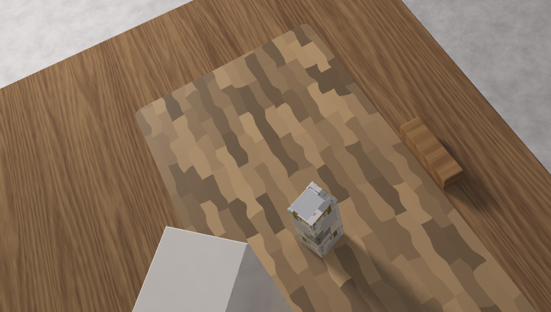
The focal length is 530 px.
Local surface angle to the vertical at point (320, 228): 0 deg
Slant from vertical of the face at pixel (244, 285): 0 deg
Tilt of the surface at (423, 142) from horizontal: 0 deg
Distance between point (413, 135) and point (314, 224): 16 centimeters
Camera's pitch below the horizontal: 58 deg
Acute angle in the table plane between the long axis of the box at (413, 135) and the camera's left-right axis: 63 deg
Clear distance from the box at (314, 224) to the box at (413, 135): 11 centimeters
